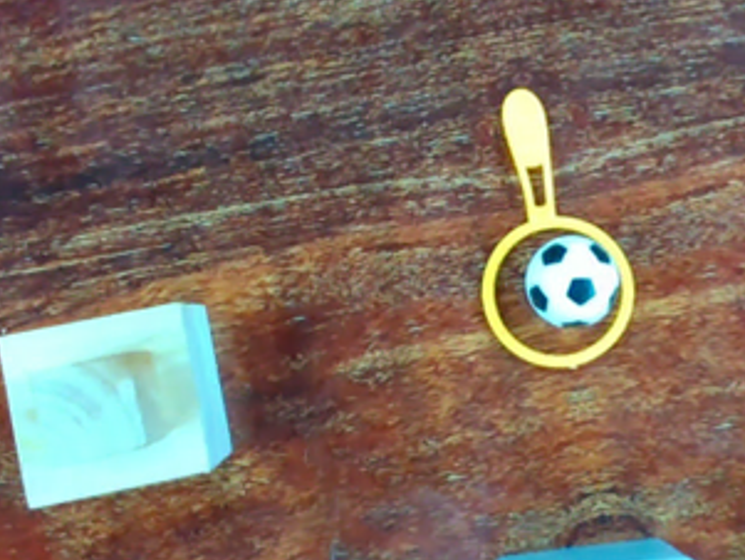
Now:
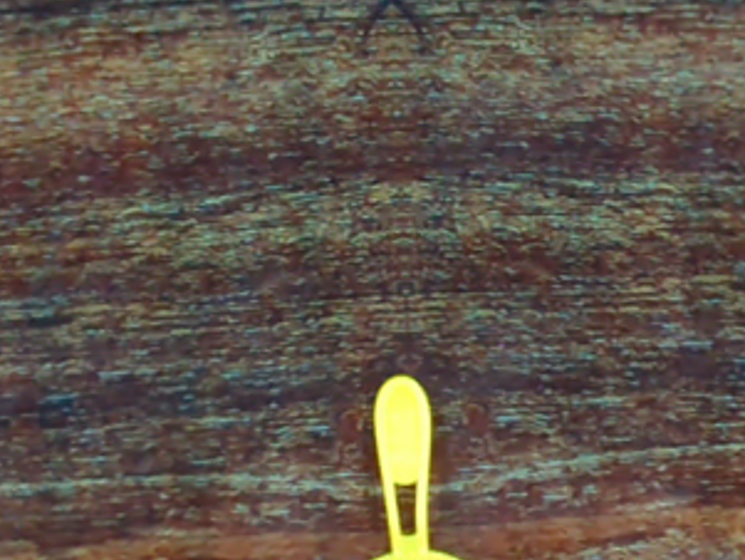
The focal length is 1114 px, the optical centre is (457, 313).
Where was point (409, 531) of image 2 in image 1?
[541, 203]
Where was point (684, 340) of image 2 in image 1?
[726, 38]
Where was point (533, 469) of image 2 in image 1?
[625, 148]
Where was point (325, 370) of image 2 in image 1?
[460, 93]
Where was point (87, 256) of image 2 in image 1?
[269, 27]
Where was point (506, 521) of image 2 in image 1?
[610, 189]
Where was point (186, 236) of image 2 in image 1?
[341, 3]
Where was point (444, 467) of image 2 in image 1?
[559, 154]
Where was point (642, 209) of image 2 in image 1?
out of view
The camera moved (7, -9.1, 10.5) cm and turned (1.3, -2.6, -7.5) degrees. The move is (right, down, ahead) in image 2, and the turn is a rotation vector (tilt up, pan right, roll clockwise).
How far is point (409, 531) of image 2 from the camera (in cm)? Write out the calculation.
Same point in image 1: (541, 203)
Lens distortion: small
Without the rotation = (541, 203) rotated by (-1.3, 2.6, 7.5) degrees = (604, 243)
Shift in y = 243 − 531 = -288 px
Pixels from centre = 243 − 313 = -70 px
Depth = (focal length × move down − pixels from centre × move ahead) / shift = (1114 × (-9.1) − (-70) × 10.5) / (-288) = (-10137.4 − (-735)) / (-288) = -9402.4 / (-288) = 32.6 cm
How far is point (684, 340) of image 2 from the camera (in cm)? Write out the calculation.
Same point in image 1: (726, 38)
Lens distortion: small
Without the rotation = (726, 38) rotated by (-1.3, 2.6, 7.5) degrees = (811, 102)
Shift in y = 102 − 340 = -238 px
Pixels from centre = 102 − 313 = -211 px
Depth = (focal length × move down − pixels from centre × move ahead) / shift = (1114 × (-9.1) − (-211) × 10.5) / (-238) = (-10137.4 − (-2215.5)) / (-238) = -7921.9 / (-238) = 33.3 cm
